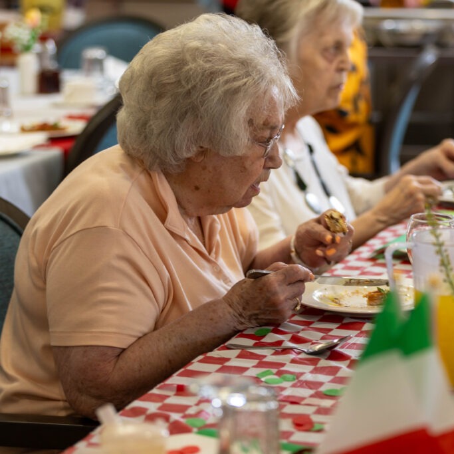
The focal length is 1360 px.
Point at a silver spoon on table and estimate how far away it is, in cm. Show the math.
Location: (308, 350)
Endpoints: (226, 345), (349, 337)
Apparent span = sqrt((349 - 226)**2 + (345 - 337)**2) = 123 px
Real span ~ 16.6 cm
Distance from the camera = focal length * real span / apparent span = 1360 * 16.6 / 123 = 183.5 cm
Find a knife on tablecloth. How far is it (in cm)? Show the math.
Location: (329, 279)
Endpoints: (246, 274), (387, 283)
Apparent span = sqrt((387 - 246)**2 + (283 - 274)**2) = 141 px
Real span ~ 22.0 cm
Distance from the camera = focal length * real span / apparent span = 1360 * 22.0 / 141 = 212.2 cm
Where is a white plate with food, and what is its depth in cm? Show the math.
Location: (353, 298)
Endpoints: (303, 296), (413, 300)
Apparent span = sqrt((413 - 303)**2 + (300 - 296)**2) = 110 px
Real span ~ 16.5 cm
Distance from the camera = focal length * real span / apparent span = 1360 * 16.5 / 110 = 204.0 cm
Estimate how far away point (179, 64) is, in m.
1.958
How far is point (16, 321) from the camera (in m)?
2.016
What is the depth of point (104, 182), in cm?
194.1
